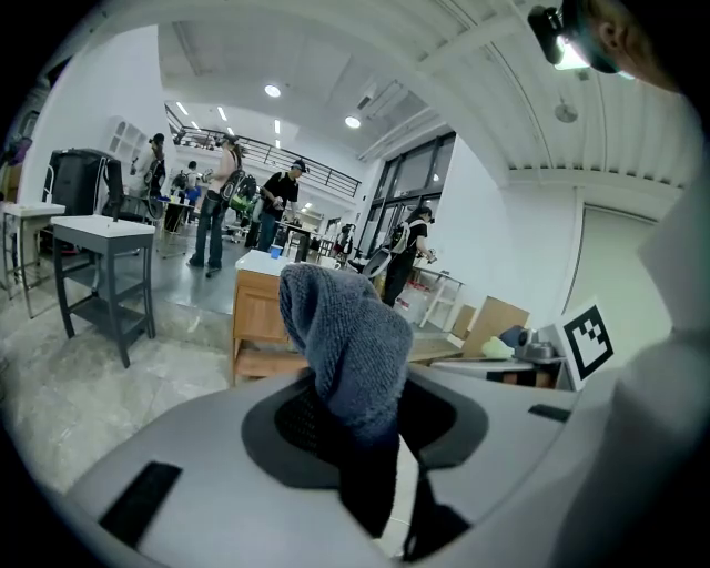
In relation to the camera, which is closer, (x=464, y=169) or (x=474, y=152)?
(x=474, y=152)

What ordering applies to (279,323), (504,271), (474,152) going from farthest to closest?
(504,271), (474,152), (279,323)

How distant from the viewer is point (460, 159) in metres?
2.505

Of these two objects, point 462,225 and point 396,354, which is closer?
point 396,354

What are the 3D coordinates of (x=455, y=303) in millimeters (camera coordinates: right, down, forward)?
(1367, 277, 2129)

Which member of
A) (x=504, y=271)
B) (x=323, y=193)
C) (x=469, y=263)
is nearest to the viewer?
(x=504, y=271)

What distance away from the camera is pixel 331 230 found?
6.179 m

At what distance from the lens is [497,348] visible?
1346 mm

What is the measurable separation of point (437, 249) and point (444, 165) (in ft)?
7.905

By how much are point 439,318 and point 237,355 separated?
2.398 m

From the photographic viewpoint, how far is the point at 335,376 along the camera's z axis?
7.7cm

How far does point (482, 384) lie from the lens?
2.40 inches

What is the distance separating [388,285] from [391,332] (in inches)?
82.89

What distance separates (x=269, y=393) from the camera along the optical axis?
6.5 centimetres

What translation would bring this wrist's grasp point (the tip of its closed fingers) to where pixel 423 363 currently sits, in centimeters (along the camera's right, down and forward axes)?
(65.3, 74.5, 140.9)

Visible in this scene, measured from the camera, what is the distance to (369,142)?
491.7cm

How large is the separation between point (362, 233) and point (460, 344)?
180.02 inches

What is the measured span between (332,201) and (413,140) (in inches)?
132.97

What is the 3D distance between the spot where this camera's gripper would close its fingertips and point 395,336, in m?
0.041

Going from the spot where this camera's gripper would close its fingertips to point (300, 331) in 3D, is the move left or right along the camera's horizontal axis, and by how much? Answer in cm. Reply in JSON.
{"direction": "left", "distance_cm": 4.0}

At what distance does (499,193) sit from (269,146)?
6.542 metres

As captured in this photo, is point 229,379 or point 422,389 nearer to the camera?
point 422,389

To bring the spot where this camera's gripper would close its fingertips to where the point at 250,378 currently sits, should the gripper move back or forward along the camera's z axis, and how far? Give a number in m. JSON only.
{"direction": "forward", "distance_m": 0.761}

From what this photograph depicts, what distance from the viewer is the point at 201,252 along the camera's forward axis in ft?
4.985

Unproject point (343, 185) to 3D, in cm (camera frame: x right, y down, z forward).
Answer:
(-50.9, -365.8, 572.5)

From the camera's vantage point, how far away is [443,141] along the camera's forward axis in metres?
3.390

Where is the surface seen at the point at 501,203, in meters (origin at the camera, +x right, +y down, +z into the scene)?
(2.151, -1.191, 1.886)
